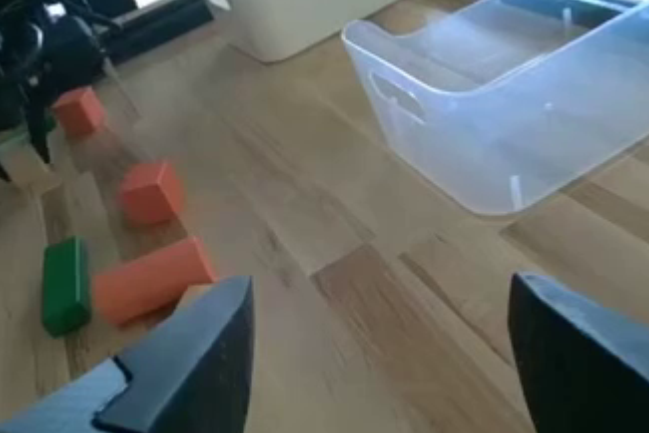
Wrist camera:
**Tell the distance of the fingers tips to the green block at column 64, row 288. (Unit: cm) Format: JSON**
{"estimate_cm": 31.7}

